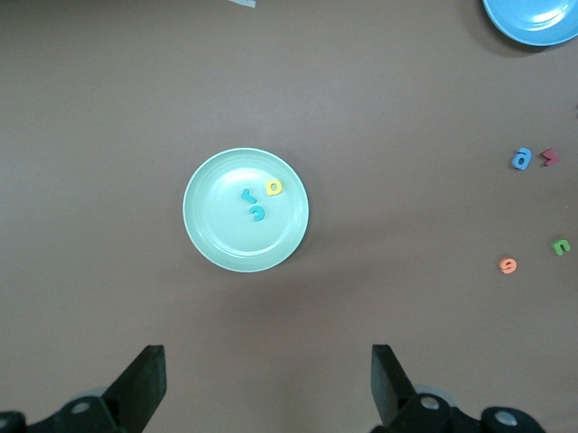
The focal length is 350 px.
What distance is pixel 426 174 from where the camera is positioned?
0.57 metres

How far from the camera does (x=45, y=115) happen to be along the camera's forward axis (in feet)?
1.79

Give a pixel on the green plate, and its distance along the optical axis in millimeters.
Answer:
(195, 217), 558 millimeters

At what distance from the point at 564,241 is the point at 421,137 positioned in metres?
0.30

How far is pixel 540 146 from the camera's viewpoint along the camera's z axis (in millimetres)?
566

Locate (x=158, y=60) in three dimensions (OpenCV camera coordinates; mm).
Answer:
(-206, -247, 536)

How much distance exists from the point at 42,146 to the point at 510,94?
0.75 m

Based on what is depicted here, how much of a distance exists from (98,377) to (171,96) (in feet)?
1.63

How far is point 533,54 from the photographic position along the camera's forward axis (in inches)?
21.46

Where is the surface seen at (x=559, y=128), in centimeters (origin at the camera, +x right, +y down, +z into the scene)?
(43.4, -14.9, 56.2)

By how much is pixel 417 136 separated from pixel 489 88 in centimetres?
13.6

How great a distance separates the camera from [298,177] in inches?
22.27

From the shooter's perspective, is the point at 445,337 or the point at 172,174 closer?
the point at 172,174

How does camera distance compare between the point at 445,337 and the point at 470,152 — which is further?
the point at 445,337

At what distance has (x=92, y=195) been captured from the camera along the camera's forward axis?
1.850ft

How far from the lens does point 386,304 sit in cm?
59.9

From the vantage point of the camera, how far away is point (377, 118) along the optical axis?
0.56 meters
